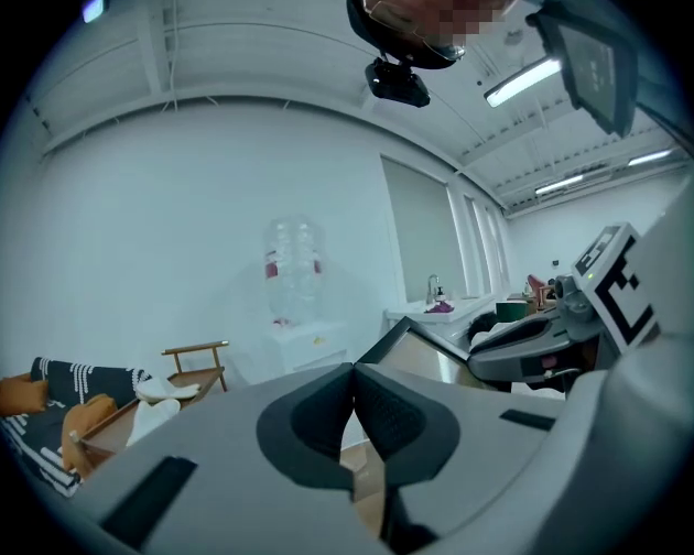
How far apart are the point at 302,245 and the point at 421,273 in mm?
1323

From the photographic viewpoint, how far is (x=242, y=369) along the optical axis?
0.813m

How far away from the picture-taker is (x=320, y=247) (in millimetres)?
759

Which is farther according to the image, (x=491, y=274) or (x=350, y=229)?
(x=491, y=274)

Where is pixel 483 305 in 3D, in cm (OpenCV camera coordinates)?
(106.4, 21.9, 107.0)

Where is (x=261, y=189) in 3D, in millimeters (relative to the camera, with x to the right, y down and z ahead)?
(-588, -603, 995)

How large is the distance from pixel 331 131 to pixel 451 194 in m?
2.056

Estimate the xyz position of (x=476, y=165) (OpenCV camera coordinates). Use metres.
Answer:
(2.274, -1.987, 2.142)

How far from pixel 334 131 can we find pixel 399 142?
3.143 ft

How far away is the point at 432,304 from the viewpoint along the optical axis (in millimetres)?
1406

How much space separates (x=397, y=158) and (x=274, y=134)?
4.397 ft

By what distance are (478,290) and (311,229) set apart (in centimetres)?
243.4

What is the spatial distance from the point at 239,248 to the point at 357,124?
70.96 inches

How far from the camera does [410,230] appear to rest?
1623mm

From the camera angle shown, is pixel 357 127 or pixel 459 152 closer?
pixel 357 127

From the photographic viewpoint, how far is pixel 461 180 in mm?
2426

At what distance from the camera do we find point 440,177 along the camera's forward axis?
2.055 metres

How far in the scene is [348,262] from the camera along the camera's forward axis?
118.5 centimetres

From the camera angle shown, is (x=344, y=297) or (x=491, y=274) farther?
(x=491, y=274)

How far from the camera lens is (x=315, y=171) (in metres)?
1.178

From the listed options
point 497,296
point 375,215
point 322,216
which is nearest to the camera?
point 322,216

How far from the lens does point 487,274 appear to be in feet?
8.185

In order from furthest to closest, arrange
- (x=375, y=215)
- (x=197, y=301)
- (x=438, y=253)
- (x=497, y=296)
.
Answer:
(x=497, y=296)
(x=438, y=253)
(x=375, y=215)
(x=197, y=301)
